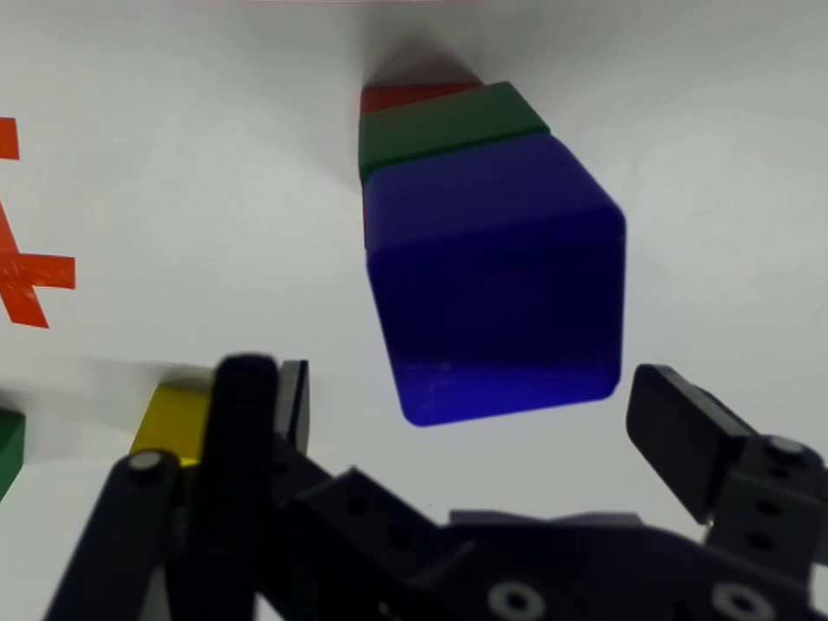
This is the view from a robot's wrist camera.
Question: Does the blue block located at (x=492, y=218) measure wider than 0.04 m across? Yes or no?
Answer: yes

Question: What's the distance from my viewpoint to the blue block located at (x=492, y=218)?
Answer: 0.120 m

